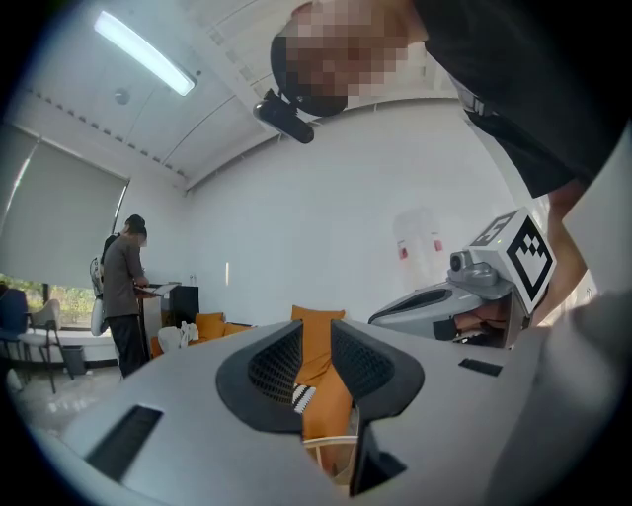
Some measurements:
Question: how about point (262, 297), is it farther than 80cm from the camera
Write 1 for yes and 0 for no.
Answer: 1

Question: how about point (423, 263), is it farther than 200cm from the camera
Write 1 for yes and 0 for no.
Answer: 0

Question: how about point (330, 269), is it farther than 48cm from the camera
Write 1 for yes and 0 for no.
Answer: 1

